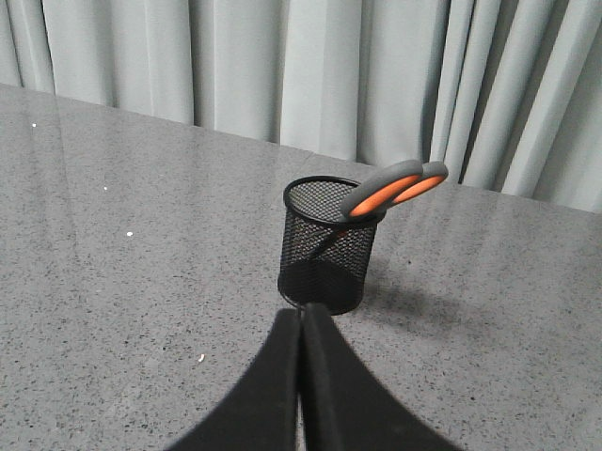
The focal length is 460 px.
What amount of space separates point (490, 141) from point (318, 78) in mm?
278

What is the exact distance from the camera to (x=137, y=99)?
812mm

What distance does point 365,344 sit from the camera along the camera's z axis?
37.8 centimetres

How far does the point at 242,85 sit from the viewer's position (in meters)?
0.741

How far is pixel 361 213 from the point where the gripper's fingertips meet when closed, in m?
0.239

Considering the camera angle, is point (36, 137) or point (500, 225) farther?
point (36, 137)

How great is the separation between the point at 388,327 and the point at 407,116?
0.420 meters

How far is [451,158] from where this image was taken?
72.0 centimetres

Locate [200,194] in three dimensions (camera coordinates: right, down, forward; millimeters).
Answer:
(-129, -27, 570)

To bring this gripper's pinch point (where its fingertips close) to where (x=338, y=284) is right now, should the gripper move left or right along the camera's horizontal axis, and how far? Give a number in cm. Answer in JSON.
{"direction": "right", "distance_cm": 2.8}

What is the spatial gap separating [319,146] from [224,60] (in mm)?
199

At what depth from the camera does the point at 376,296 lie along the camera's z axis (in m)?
0.434

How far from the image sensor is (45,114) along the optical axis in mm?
745

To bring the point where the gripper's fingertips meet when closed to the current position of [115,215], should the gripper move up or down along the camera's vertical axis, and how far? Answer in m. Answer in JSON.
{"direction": "up", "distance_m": 0.032}

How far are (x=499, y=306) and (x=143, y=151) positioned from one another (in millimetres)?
504

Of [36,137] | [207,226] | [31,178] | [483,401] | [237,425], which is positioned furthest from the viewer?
[36,137]

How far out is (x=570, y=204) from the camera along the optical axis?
2.357 feet

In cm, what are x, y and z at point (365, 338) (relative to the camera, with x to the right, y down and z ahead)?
(5.0, 10.2, 38.3)

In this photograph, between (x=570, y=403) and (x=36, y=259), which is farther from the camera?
(x=36, y=259)

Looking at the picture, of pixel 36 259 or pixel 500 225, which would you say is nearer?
pixel 36 259

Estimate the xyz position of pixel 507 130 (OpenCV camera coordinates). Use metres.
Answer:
(0.304, -0.128, 0.696)

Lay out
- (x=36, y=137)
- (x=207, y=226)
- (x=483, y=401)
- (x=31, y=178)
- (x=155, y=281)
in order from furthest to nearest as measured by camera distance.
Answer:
(x=36, y=137) → (x=31, y=178) → (x=207, y=226) → (x=155, y=281) → (x=483, y=401)

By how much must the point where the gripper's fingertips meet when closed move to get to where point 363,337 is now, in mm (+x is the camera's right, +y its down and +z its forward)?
(48, 70, 267)

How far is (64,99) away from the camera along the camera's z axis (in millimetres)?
823

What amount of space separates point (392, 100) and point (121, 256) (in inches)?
18.58

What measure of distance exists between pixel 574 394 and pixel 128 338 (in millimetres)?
344

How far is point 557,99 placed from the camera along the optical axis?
2.106ft
